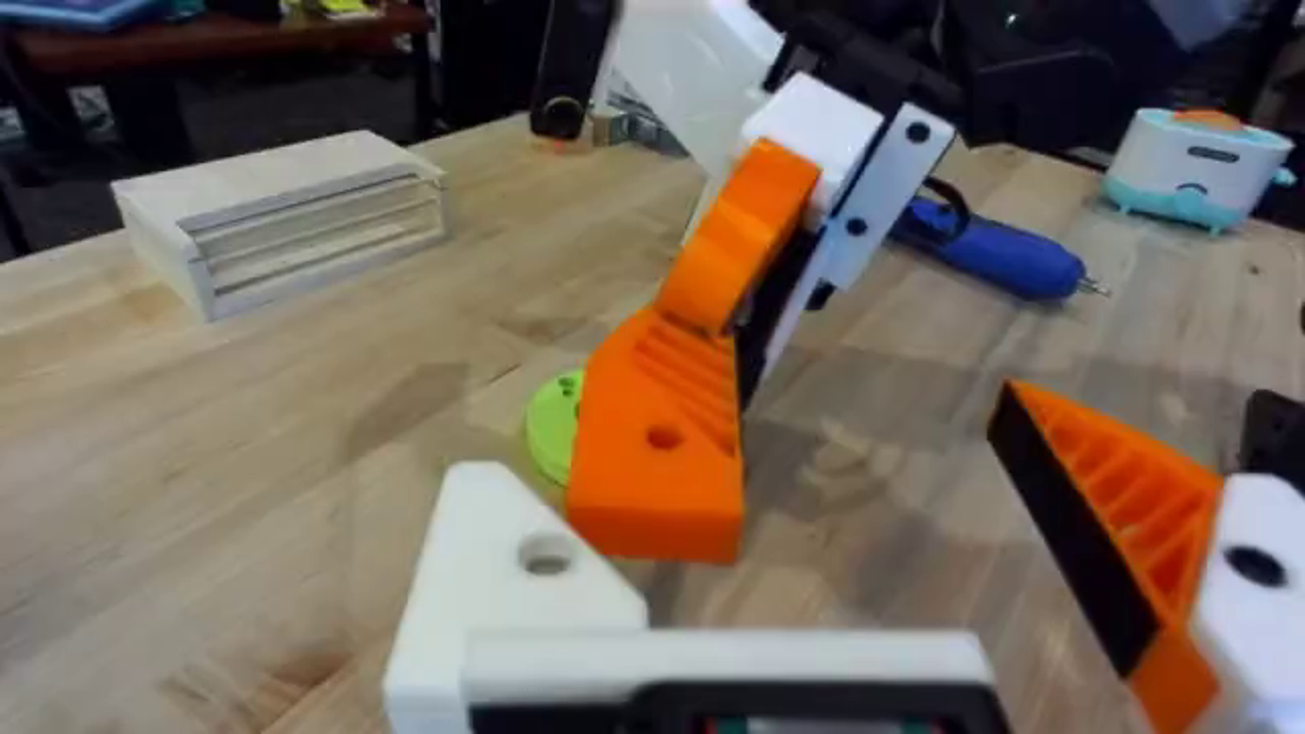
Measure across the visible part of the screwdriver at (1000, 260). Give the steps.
Real span ≈ 4.5 cm
Edges: (991, 282), (1015, 228)
Span in pixels = √((1015 - 991)² + (282 - 228)²) = 59 px
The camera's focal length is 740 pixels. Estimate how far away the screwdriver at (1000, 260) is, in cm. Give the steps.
Distance = focal length · real span / span in pixels = 740 · 4.5 / 59 = 56.4 cm
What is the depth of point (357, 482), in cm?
37.0
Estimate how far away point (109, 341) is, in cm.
43.6
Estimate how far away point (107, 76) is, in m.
1.21
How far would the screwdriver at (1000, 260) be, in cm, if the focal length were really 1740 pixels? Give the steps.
Distance = focal length · real span / span in pixels = 1740 · 4.5 / 59 = 132.7 cm
